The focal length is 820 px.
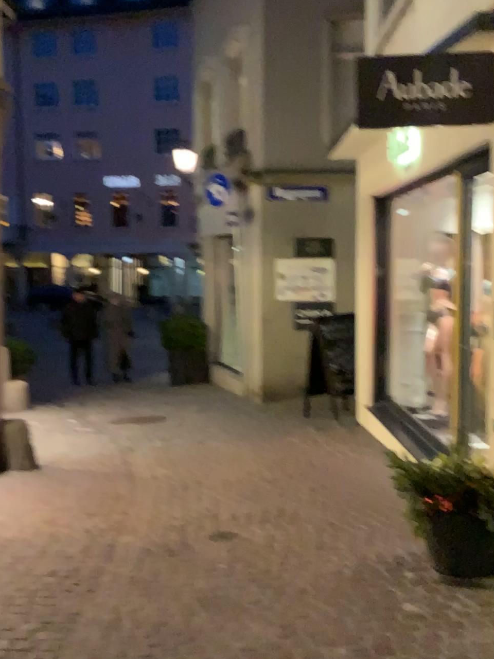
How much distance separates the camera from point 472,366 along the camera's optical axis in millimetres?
4731

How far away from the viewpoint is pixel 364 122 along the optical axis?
14.6ft

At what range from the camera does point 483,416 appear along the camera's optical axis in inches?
178

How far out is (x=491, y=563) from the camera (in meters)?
3.99

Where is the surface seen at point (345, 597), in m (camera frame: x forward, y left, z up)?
(3.82, -0.45, -1.24)

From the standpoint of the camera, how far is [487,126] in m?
4.43

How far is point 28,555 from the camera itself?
179 inches

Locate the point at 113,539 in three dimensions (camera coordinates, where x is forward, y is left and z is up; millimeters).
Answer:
(4833, 776, -1222)

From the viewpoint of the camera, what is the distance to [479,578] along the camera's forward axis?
157 inches

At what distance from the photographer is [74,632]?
11.6 feet

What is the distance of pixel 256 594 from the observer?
12.8 ft

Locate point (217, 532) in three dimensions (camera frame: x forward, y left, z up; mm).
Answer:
(4947, 175, -1211)
